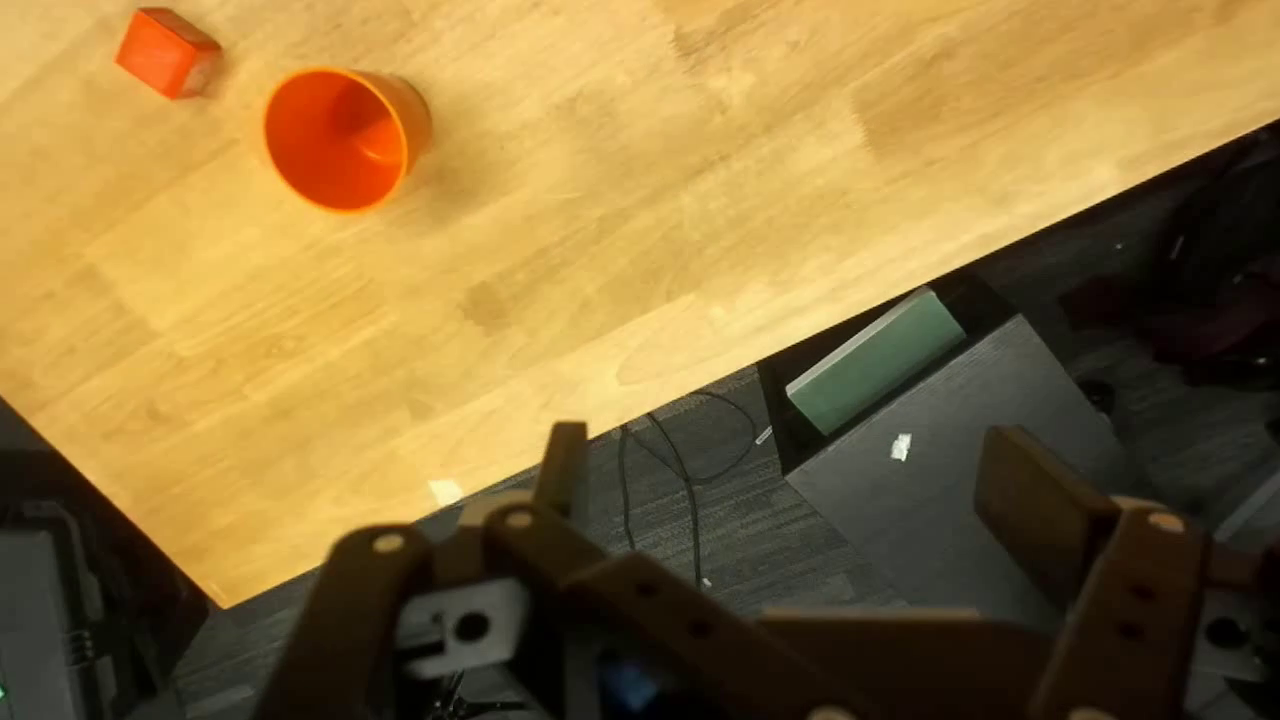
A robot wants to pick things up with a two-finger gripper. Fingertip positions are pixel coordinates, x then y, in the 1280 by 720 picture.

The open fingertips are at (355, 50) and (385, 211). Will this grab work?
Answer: Yes

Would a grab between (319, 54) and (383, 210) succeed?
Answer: Yes

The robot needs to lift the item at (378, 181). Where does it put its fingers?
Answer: [[310, 56], [392, 208]]

